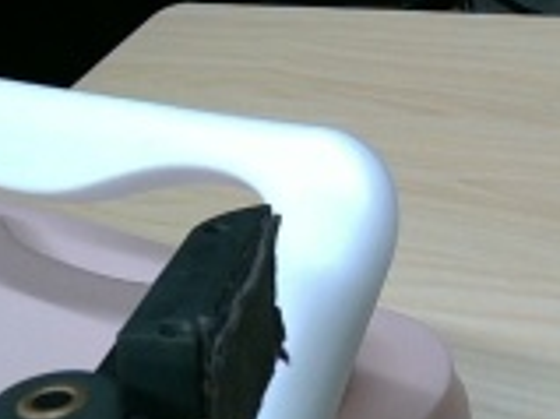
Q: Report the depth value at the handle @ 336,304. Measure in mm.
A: 141 mm
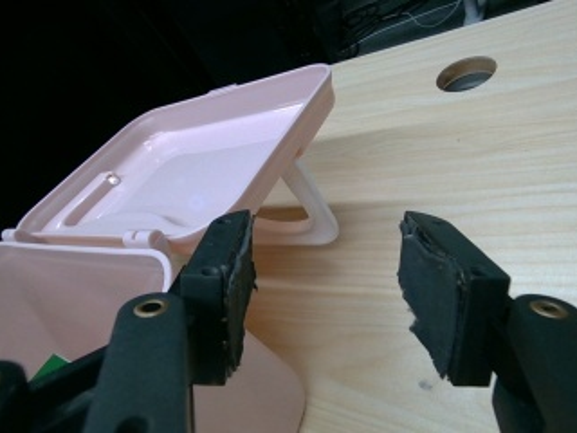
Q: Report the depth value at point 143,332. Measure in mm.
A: 62 mm
